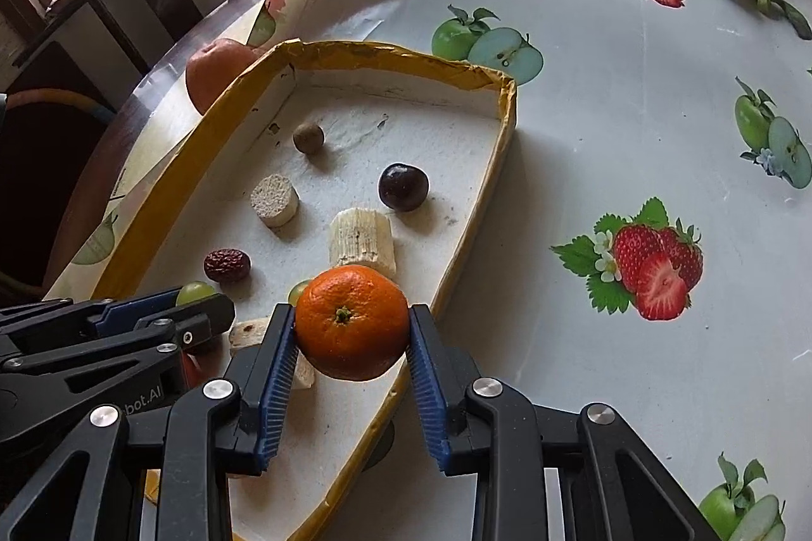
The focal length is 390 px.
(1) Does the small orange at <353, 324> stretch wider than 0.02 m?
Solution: yes
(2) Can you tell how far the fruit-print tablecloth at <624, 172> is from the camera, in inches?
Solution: I'd estimate 7.6 in.
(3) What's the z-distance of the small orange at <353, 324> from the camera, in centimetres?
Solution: Close to 10.1 cm.
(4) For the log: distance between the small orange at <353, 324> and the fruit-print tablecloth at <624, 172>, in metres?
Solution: 0.197 m or so.
